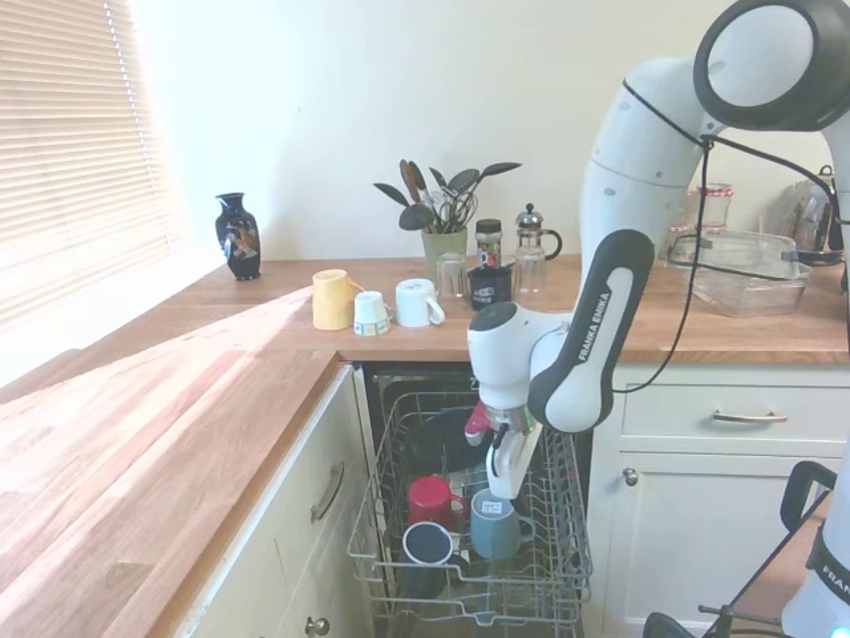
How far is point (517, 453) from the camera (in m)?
0.761
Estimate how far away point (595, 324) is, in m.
0.579
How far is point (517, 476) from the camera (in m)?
0.754
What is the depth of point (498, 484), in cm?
73.9
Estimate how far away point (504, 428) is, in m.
0.748
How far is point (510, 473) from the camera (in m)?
0.730
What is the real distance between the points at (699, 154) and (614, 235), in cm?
11.3
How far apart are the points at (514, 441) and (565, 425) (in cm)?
13.4
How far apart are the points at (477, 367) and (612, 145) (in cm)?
32.5
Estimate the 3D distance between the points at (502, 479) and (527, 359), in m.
0.170
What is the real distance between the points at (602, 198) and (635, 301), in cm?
11.5
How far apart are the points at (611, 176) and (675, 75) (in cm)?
10.6
